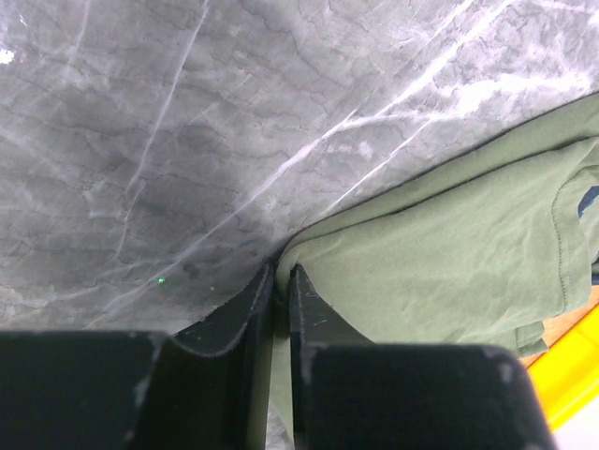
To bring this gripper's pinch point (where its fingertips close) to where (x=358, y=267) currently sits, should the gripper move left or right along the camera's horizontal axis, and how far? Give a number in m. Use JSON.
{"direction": "right", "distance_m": 0.034}

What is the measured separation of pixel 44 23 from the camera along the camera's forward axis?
0.077m

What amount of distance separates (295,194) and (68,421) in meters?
0.112

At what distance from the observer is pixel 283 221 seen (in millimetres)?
142

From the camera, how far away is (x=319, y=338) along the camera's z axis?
7.7 centimetres

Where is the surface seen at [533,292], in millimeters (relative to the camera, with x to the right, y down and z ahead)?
(156, 43, 241)

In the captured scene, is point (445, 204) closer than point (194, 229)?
No

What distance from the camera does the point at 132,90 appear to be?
9.2 centimetres

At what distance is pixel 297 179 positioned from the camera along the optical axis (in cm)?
13.4

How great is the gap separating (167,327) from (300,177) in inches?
3.14

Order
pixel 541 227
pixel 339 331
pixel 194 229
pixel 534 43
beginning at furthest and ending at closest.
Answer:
pixel 541 227 → pixel 534 43 → pixel 194 229 → pixel 339 331

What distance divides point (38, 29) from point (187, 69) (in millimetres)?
32

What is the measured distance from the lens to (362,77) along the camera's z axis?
12.1cm

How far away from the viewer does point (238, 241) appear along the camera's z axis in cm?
13.7

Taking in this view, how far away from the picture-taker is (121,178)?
104mm

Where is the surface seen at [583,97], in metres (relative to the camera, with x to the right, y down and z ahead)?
(0.149, -0.068, 0.190)

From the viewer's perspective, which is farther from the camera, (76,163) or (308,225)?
(308,225)

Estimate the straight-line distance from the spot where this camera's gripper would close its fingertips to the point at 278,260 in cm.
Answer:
0.6

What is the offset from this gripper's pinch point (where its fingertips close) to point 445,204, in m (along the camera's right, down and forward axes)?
(0.075, -0.028, 0.023)

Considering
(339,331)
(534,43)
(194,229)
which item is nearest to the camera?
(339,331)

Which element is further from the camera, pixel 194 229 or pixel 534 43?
pixel 534 43

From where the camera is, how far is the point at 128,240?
11.6 cm

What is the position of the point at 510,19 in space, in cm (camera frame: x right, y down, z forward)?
(8.0, -7.8, 13.6)

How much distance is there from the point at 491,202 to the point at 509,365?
0.571ft

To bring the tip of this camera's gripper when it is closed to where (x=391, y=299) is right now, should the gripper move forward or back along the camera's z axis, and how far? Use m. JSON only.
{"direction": "forward", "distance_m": 0.041}

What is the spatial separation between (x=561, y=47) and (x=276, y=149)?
0.453 feet

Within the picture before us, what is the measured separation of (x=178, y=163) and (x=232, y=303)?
44mm
